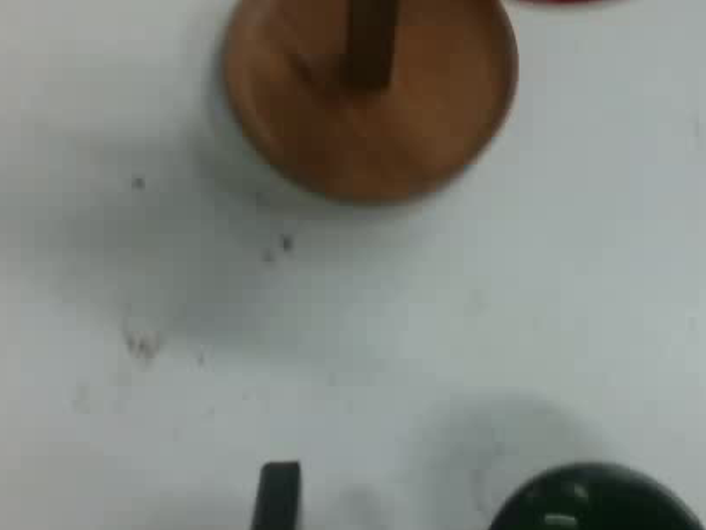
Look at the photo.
The spot at pixel [687, 180] is at a depth of 53.5 cm.
The spot at pixel [18, 506] lies at a distance from the spot at pixel [341, 158] of about 22.3 cm.
Measured from the camera, the spot at pixel [331, 290] is 51.1 cm away.
From the look of it, the spot at pixel [18, 506] is 47.3 cm from the camera.
The distance from the spot at pixel [331, 290] to the spot at pixel [687, 180] is 19.0 cm.
